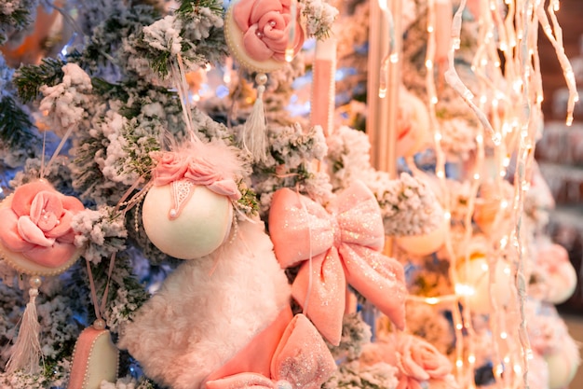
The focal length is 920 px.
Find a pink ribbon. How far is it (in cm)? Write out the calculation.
Location: (336, 255)
Endpoints: (288, 189), (399, 327)
Size in pixels = sqrt((399 - 288)^2 + (327 - 189)^2) = 177 px
Actual size: about 17.1 cm
Depth = focal length * actual size / size in pixels = 920 * 17.1 / 177 = 88.9 cm
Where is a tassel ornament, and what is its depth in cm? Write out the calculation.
Location: (28, 337)
Endpoints: (24, 371), (36, 276)
Size in pixels = sqrt((36 - 24)^2 + (371 - 276)^2) = 96 px
Actual size: about 8.6 cm
Depth = focal length * actual size / size in pixels = 920 * 8.6 / 96 = 82.4 cm
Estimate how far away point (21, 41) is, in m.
0.970
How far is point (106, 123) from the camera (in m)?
0.843
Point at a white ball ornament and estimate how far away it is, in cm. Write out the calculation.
Location: (186, 222)
Endpoints: (142, 217), (230, 225)
Size in pixels = sqrt((230 - 142)^2 + (225 - 217)^2) = 88 px
Actual size: about 7.5 cm
Depth = focal length * actual size / size in pixels = 920 * 7.5 / 88 = 78.4 cm
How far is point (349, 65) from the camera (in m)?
1.172
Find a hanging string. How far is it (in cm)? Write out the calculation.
Location: (309, 251)
Endpoints: (297, 185), (306, 313)
Size in pixels = sqrt((306 - 297)^2 + (313 - 185)^2) = 128 px
Actual size: about 12.1 cm
Depth = focal length * actual size / size in pixels = 920 * 12.1 / 128 = 87.0 cm
